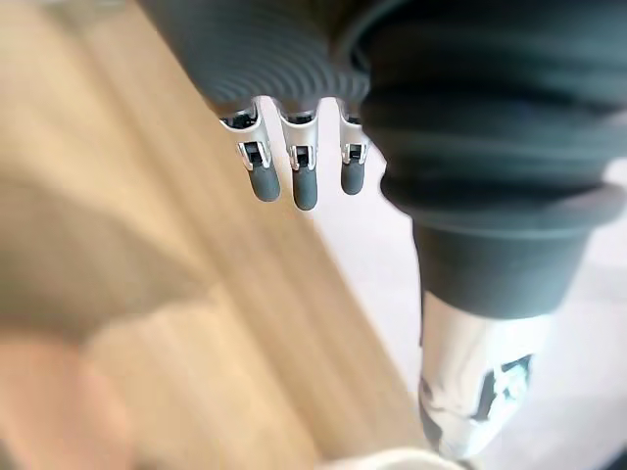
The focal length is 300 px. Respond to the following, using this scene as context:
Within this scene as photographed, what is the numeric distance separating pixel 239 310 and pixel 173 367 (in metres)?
0.037

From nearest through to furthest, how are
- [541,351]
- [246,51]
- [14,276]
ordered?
[246,51] → [14,276] → [541,351]

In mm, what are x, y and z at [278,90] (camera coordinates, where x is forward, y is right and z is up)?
(72, -11, 37)

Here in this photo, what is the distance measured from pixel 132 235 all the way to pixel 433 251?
0.133 m

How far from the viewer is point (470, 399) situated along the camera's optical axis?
7.0 cm

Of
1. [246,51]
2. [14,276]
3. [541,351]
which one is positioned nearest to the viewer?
[246,51]

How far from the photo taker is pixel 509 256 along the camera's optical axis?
0.052 metres

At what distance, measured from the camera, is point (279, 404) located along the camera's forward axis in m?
0.145

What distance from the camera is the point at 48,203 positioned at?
13.0cm

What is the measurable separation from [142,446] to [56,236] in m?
0.100

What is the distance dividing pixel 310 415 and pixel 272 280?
0.071 m

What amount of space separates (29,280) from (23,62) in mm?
98

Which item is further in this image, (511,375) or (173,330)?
(173,330)

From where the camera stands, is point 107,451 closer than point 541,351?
Yes

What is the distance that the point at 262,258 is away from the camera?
0.149m

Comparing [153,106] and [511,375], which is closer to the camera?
[511,375]

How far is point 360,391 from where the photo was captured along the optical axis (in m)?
0.156

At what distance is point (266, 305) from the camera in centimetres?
14.8

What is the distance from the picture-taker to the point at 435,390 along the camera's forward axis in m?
0.075

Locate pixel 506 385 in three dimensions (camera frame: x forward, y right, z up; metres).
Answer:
(0.065, 0.040, -0.031)

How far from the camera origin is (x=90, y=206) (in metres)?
0.133

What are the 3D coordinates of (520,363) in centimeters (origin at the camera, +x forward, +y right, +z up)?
(6.3, 4.2, -2.5)

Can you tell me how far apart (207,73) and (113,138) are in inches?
3.83
